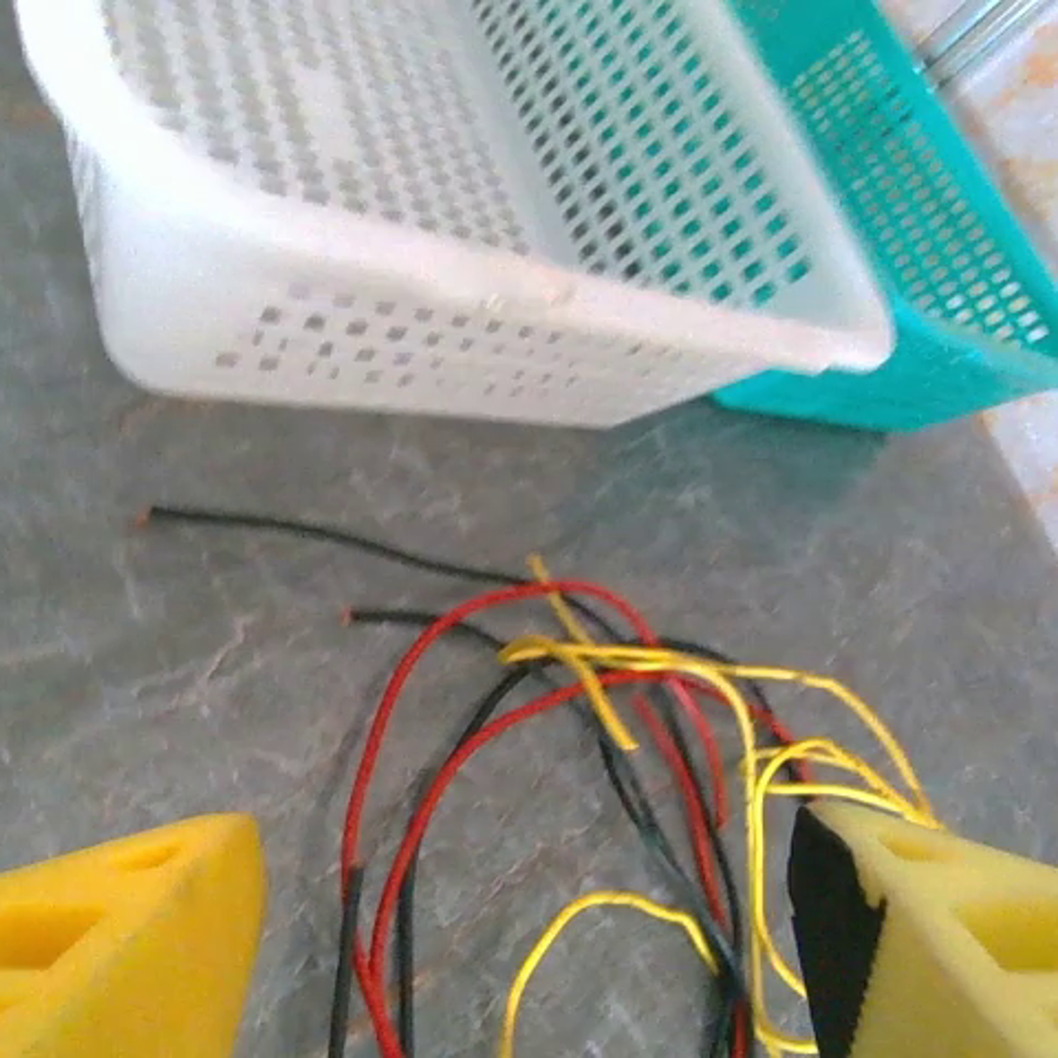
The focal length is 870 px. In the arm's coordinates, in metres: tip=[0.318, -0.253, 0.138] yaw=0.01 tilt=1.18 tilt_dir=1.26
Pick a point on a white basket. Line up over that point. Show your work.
White basket: pixel (541, 210)
Spot straight below the gripper: (161, 988)
Gap right in the picture ≈ 0.085 m
Gap up in the picture ≈ 0.311 m
Picture right, in the arm's axes = (cos(yaw), sin(yaw)) = (cos(0.01), sin(0.01)) = (1.000, 0.010)
Picture up, in the arm's axes = (-sin(yaw), cos(yaw)) = (-0.010, 1.000)
Move = gap right × picture right + gap up × picture up = 0.085 × (1.000, 0.010) + 0.311 × (-0.010, 1.000) = (0.082, 0.312) m
New position = tip + move = (0.318, -0.253) + (0.082, 0.312) = (0.400, 0.059) m
Length of the move = √(0.082² + 0.312²) = 0.323 m
Lined up before moving (within 0.02 m)? 0.323 ≥ 0.02, so no
